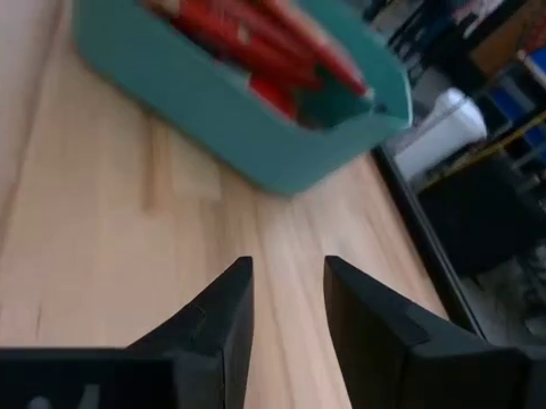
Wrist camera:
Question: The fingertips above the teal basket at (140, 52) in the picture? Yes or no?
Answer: no

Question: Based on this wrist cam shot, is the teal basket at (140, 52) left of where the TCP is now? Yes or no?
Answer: yes

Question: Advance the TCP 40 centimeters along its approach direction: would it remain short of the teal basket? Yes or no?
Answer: no

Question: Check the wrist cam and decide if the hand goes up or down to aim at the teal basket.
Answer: up

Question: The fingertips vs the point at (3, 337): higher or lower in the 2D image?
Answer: higher

